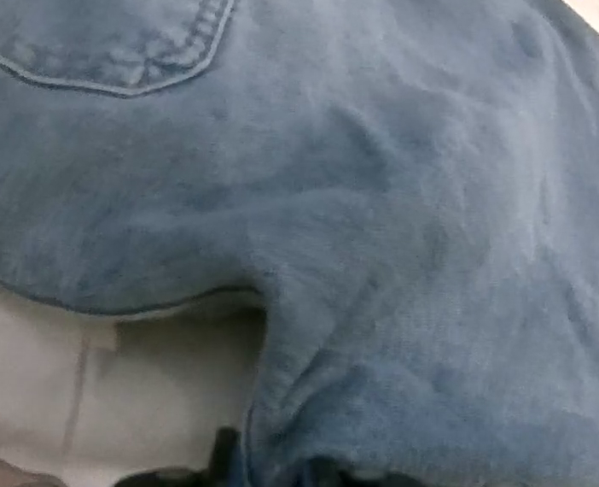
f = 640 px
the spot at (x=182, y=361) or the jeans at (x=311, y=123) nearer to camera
The spot at (x=182, y=361).
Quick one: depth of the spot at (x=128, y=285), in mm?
153 mm.
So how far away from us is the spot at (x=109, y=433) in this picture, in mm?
147 mm.
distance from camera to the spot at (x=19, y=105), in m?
0.157 m.
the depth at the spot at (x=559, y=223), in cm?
23.8 cm.
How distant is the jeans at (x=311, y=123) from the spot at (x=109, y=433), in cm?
10.9 cm.
